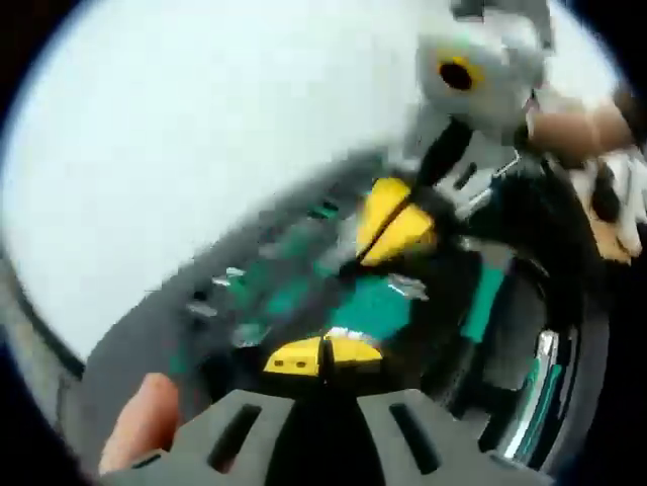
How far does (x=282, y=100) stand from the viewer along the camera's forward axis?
0.49m

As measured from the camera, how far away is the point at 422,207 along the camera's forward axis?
13.4 centimetres

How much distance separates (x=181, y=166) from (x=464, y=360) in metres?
0.55

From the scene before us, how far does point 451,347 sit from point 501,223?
14.7cm

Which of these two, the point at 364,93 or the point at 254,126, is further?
the point at 364,93

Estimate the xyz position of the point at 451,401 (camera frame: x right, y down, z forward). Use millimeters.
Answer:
(67, 86, 78)

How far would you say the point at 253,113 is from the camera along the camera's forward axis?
449 mm

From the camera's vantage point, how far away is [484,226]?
0.571 ft

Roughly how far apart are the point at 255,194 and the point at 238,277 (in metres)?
0.33

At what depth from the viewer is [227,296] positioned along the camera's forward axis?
0.732ft

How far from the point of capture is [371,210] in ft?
0.52

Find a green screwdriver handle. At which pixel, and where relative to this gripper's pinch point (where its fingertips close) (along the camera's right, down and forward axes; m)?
(483,299), offset (0.113, -0.010, -0.005)

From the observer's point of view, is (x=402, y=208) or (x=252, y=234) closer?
(x=402, y=208)

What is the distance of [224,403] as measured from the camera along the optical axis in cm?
4.9

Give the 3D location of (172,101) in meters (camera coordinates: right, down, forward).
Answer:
(-0.346, -0.313, 0.304)

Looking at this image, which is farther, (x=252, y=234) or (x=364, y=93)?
(x=364, y=93)

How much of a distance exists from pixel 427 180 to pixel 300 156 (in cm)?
50.5

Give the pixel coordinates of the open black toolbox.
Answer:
(143, 328)

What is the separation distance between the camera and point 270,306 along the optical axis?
0.19m
